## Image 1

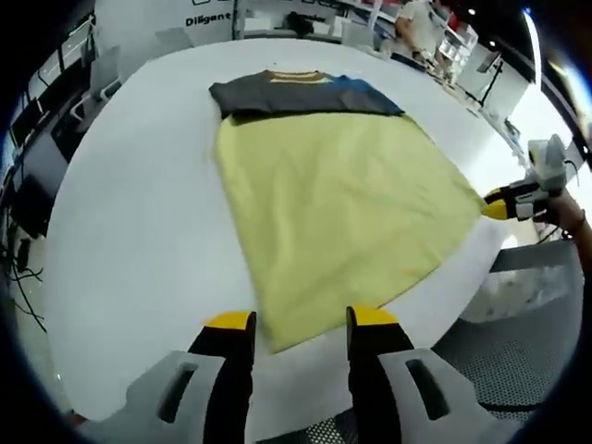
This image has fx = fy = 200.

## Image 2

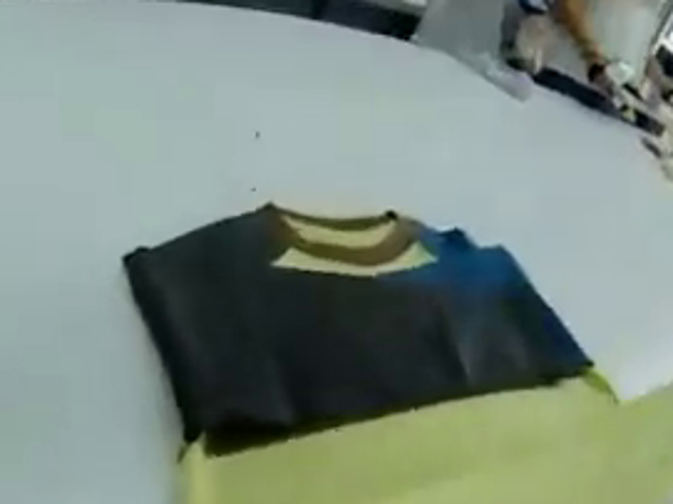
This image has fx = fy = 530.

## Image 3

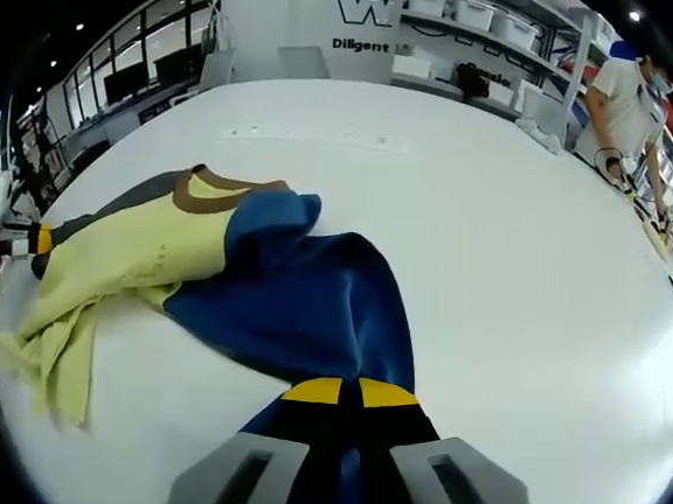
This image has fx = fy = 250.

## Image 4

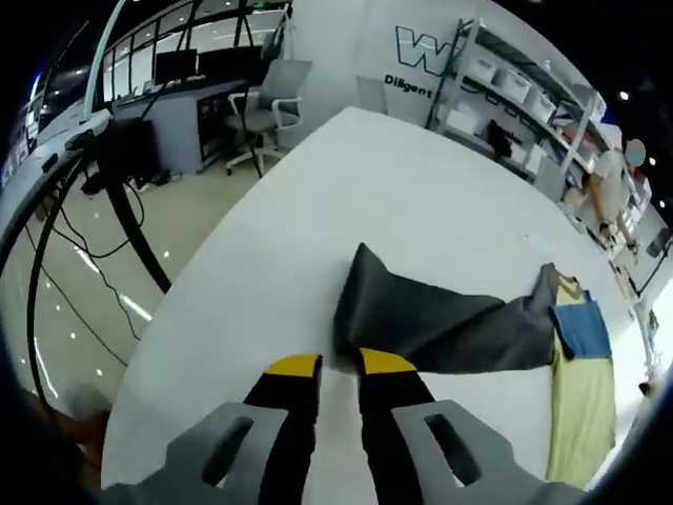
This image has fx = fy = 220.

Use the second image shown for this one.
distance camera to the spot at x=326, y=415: 27.8 centimeters
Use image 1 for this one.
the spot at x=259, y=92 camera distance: 26.1 centimeters
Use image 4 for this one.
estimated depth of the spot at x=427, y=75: 166.5 centimeters
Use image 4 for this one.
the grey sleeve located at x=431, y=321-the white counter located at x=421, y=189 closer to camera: the grey sleeve
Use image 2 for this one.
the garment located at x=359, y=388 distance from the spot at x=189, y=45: 61.7 centimeters
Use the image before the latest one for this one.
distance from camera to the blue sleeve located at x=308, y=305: 12.6 centimeters
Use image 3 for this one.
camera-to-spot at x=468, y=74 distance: 136.6 centimeters
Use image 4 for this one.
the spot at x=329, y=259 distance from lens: 19.6 centimeters
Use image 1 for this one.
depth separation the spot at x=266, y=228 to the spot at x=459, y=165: 12.3 centimeters
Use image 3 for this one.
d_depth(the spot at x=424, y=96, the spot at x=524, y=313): 49.7 centimeters
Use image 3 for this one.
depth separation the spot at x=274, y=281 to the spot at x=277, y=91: 43.2 centimeters
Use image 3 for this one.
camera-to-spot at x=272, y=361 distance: 11.4 centimeters
